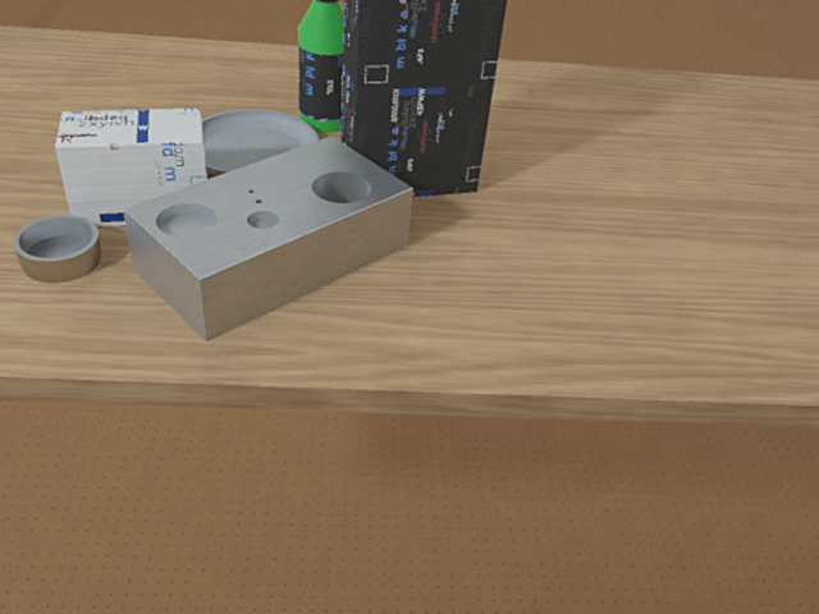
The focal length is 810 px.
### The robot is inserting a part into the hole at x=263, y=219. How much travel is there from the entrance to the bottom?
0.8 centimeters.

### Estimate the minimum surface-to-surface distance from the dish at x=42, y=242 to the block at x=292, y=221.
3.0 centimeters.

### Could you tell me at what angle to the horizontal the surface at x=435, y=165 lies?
90°.

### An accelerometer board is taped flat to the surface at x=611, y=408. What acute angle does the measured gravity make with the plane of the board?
0°.

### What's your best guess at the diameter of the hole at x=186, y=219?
4.8 centimeters.

